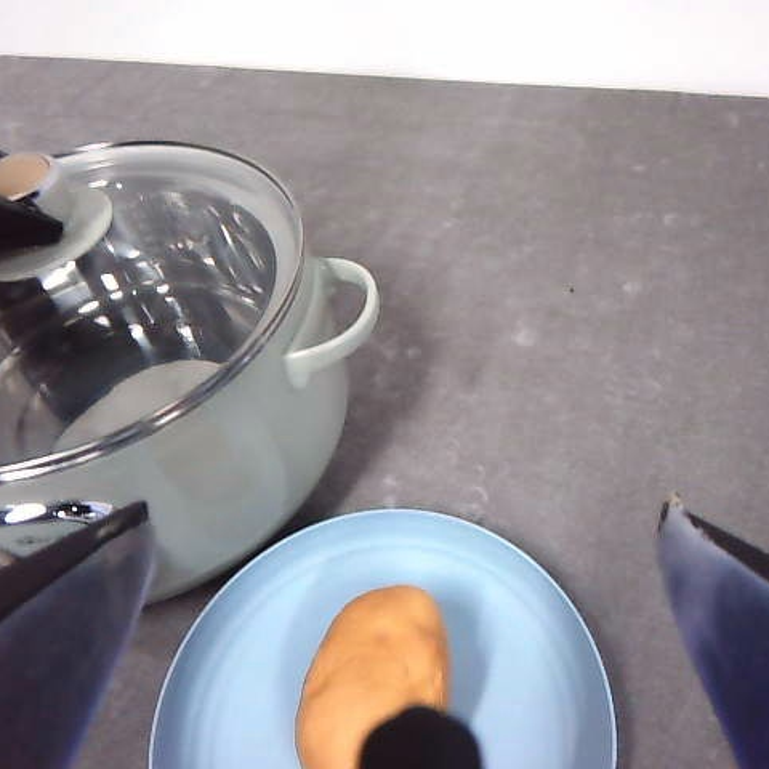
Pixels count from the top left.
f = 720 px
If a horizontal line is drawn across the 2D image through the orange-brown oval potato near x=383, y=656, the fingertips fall above it.
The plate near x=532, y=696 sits 24.1 centimeters from the gripper's fingertips.
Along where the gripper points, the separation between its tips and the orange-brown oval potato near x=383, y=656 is 12.1 centimeters.
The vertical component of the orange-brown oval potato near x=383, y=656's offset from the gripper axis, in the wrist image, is 14.0 centimeters down.
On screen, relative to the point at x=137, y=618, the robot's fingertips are higher.
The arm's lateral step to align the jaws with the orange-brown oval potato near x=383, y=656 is 1.0 centimeters to the left.
